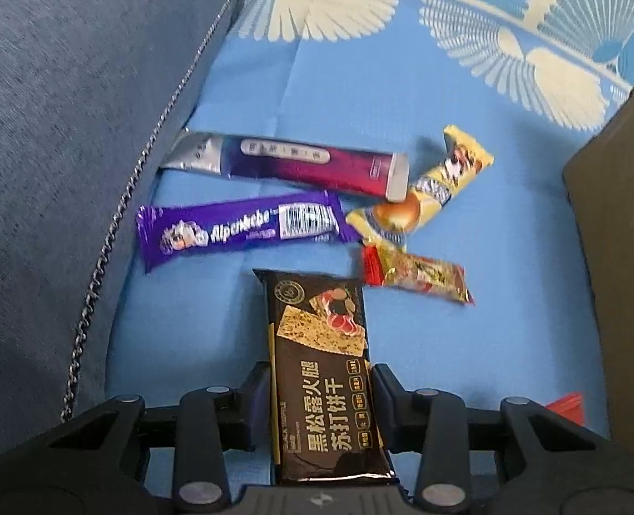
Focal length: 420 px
- Estimate the camera's range to pixel column 76, row 380. Give it in cm.
- about 14.4 centimeters
- what is distance of pixel column 363, row 232 to the camera
Give it in cm.
- about 24.0 centimeters
- does pixel column 150, row 342 sit closer to the lens than pixel column 602, row 285 does
- yes
- Distance of pixel column 607, row 38 from the lens, in cm?
- about 40.1 centimeters
